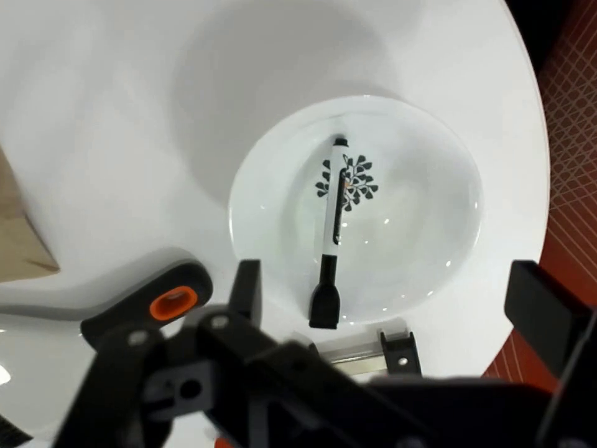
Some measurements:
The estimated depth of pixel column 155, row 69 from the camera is 28 cm.
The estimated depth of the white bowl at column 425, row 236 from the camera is 31 cm.
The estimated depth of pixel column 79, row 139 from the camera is 30 cm.
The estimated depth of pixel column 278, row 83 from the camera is 29 cm.
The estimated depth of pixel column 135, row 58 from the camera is 28 cm.
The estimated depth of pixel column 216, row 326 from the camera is 11 cm.
